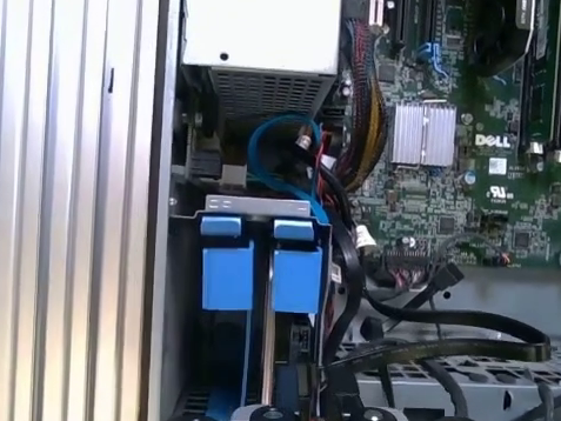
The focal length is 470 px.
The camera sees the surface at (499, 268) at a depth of 0.352 metres.
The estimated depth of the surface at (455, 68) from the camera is 0.340 metres.
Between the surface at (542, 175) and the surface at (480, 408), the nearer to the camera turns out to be the surface at (480, 408).
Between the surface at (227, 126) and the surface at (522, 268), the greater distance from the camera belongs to the surface at (522, 268).
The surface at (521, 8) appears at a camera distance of 0.270 metres.
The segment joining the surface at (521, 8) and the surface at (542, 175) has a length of 0.128 metres.
